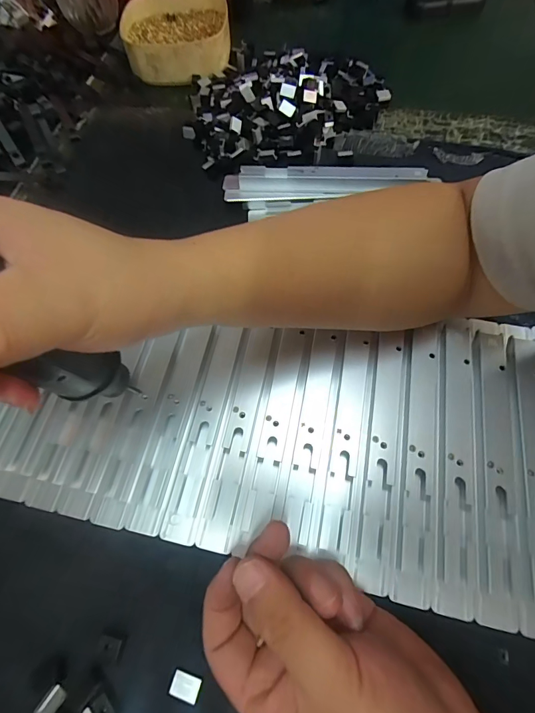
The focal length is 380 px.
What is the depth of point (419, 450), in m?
0.27
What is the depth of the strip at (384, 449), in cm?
26.8
